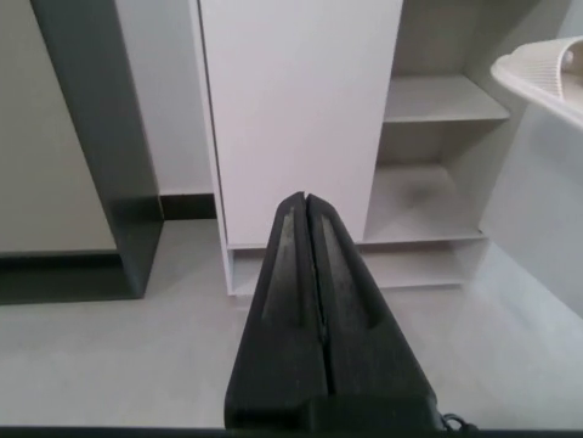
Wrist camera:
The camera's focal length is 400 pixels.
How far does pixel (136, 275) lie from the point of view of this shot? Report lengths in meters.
0.767
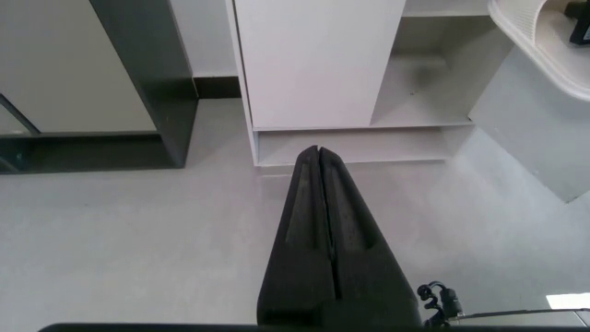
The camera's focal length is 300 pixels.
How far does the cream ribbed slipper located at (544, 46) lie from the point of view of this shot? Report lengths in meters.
0.361
